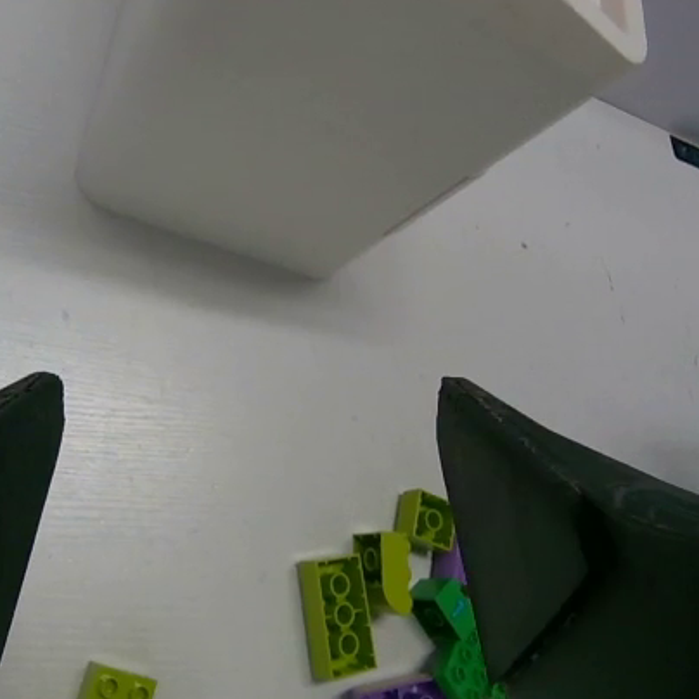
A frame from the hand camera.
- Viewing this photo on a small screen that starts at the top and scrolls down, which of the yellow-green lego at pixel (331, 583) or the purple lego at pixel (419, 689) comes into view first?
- The yellow-green lego
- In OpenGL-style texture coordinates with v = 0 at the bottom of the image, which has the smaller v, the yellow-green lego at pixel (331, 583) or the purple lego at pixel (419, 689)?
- The purple lego
